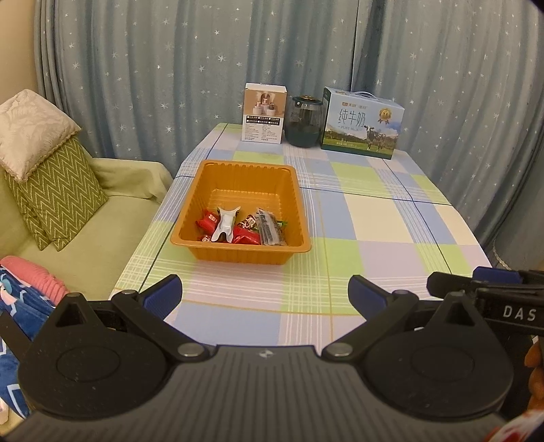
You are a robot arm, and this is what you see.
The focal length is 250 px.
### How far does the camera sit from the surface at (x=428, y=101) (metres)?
0.872 metres

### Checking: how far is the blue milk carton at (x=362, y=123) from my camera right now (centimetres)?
78.3 centimetres

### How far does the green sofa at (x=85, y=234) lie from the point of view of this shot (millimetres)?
863 millimetres

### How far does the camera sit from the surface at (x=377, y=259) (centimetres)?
46.2 centimetres

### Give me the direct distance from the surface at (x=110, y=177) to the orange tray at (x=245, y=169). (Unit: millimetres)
845 millimetres

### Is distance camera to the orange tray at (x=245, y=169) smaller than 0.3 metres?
no

